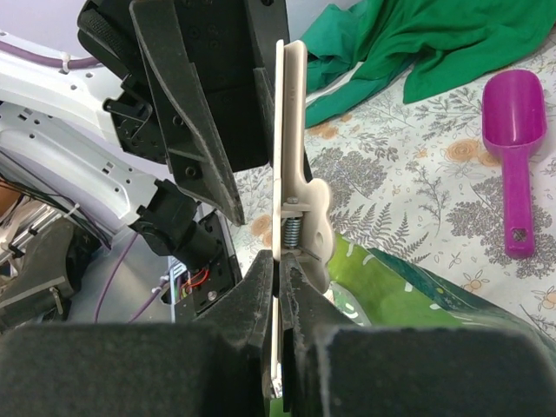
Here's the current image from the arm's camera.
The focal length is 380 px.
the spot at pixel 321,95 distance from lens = 68.7 centimetres.
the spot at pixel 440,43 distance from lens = 58.6 centimetres.
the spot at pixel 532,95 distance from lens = 40.4 centimetres.
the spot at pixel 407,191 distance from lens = 47.1 centimetres.
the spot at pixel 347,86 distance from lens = 65.2 centimetres.
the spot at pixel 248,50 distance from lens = 21.3 centimetres.
